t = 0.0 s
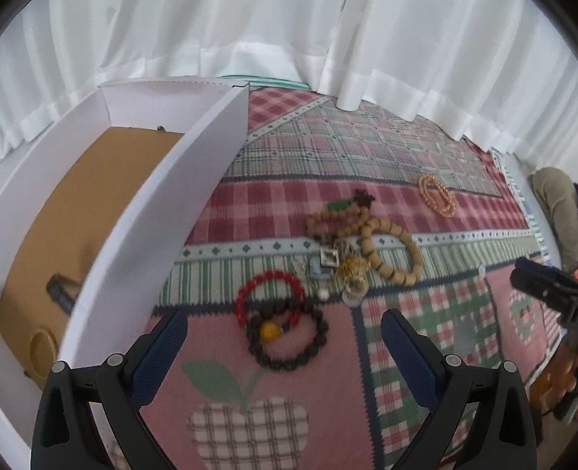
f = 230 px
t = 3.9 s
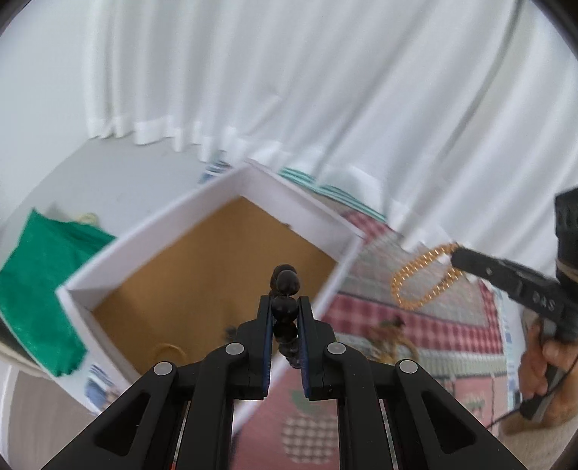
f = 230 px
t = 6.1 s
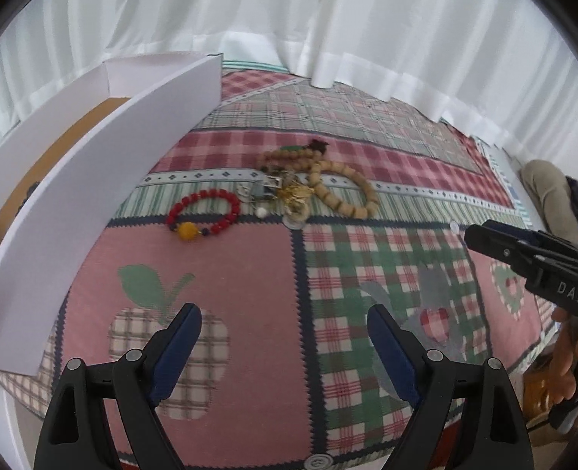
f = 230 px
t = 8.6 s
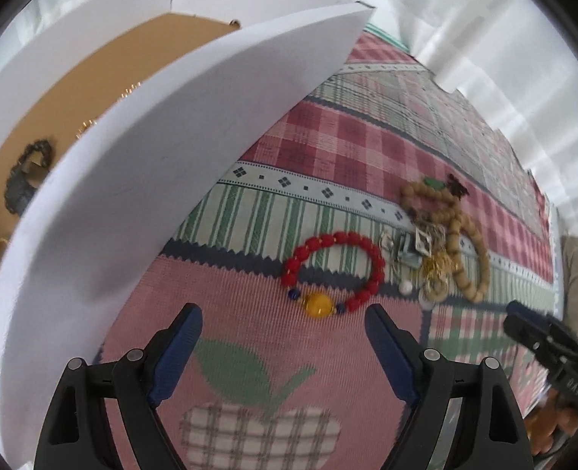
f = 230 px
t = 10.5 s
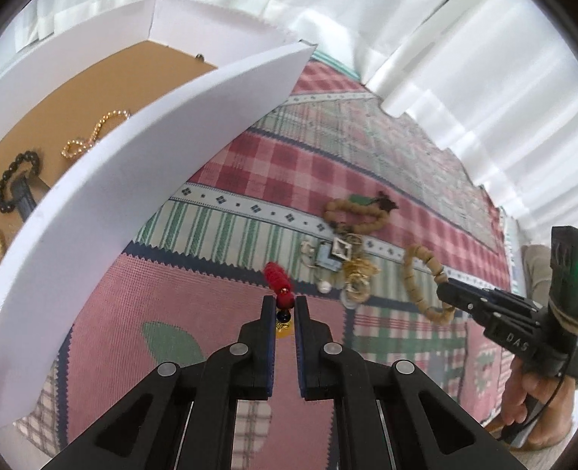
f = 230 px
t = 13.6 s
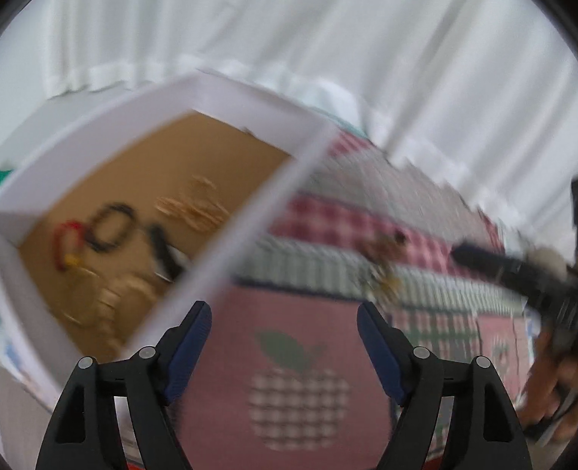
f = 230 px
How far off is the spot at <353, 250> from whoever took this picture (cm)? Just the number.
33.4
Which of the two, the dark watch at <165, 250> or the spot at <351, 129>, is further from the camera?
spot at <351, 129>
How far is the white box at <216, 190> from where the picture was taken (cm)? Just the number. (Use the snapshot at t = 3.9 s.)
46.9
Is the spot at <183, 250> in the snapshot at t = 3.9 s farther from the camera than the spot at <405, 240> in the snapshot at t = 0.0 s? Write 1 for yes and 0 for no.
1
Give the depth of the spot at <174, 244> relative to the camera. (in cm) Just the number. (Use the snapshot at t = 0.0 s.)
21.7
